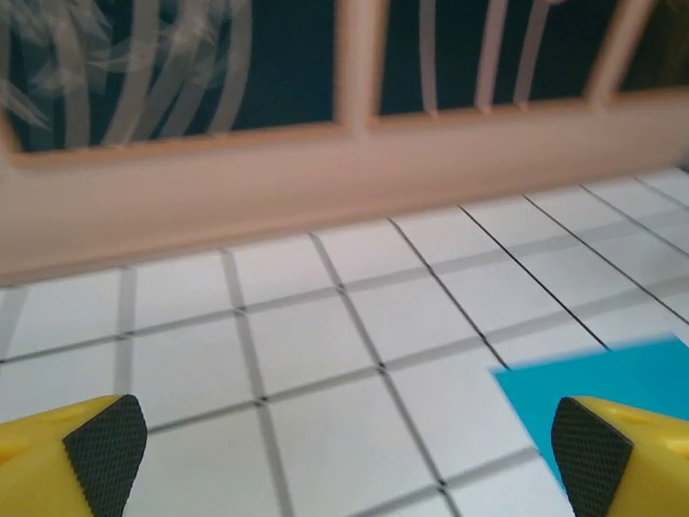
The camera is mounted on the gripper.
The range from the camera to the teal paper at [644, 376] is 35 cm.
The side offset from the fingertips to the teal paper at [644, 376] works out to 25 cm to the right.
